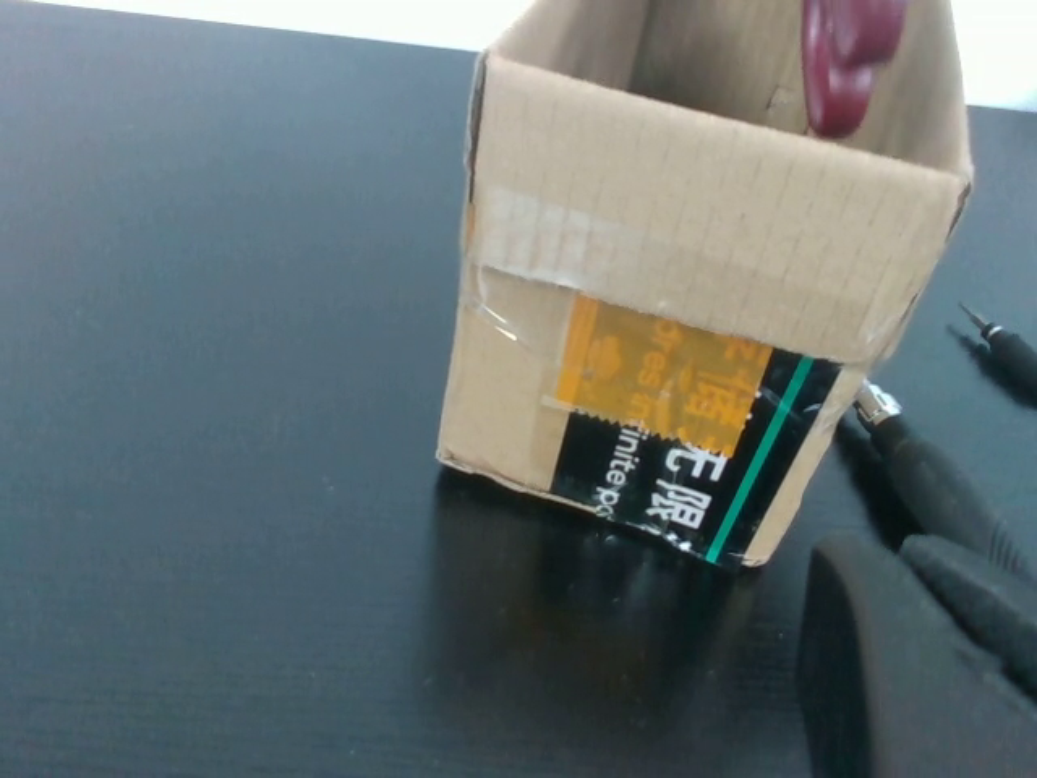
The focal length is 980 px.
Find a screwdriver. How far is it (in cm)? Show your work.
Position in the image: (934, 490)
Edge pixels: (911, 510), (960, 470)
Size in the image = √((960 - 911)² + (510 - 470)²) = 63 px
Actual size ≈ 1.9 cm
Depth = focal length × actual size / size in the image = 980 × 1.9 / 63 = 29.6 cm
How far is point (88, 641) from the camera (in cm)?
24.5
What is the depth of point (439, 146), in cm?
45.8
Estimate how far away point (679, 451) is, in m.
0.267
